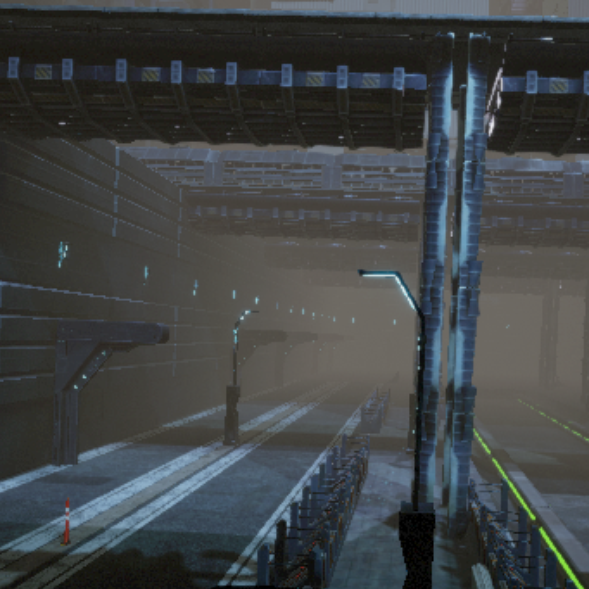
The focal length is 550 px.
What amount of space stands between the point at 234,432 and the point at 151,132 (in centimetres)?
1225

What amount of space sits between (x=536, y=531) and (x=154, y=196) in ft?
73.5

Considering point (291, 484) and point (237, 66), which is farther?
point (291, 484)

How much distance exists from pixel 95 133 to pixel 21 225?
4.16 metres

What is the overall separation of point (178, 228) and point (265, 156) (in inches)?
225

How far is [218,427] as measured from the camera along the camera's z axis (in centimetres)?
2793

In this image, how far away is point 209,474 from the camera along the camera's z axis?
61.4ft

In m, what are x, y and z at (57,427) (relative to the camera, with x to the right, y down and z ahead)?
(-7.75, 4.58, 19.99)

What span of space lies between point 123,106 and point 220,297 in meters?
21.5

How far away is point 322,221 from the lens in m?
29.2

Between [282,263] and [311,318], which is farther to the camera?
[311,318]

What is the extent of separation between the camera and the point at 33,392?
19.2m

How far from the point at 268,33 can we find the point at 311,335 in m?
36.2

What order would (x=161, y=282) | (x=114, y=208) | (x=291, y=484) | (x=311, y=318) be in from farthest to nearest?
(x=311, y=318), (x=161, y=282), (x=114, y=208), (x=291, y=484)

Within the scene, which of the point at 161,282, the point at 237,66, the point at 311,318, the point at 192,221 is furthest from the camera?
the point at 311,318

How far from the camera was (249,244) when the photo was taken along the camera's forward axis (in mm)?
41714

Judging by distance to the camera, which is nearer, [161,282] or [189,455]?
[189,455]

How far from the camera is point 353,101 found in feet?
45.9

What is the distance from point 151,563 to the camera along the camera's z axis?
37.6 ft

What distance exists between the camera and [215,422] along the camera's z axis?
2952 cm

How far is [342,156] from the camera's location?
29.0 meters

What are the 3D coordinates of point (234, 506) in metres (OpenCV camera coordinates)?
(-1.58, 5.83, 15.13)

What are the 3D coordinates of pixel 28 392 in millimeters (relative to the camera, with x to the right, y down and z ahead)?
(-8147, 3208, 18961)
